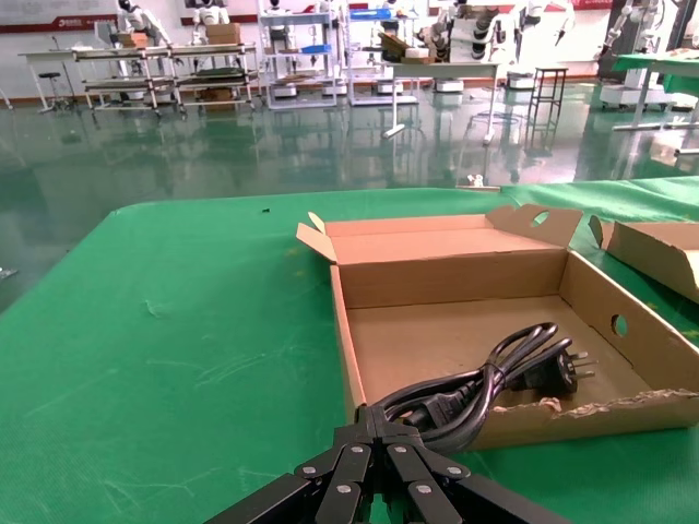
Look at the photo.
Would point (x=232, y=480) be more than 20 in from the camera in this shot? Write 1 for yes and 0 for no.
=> 0
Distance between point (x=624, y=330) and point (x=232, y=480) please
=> 335 mm.
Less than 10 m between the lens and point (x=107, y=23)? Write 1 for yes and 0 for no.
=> 1
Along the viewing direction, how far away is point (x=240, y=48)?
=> 4458 mm.
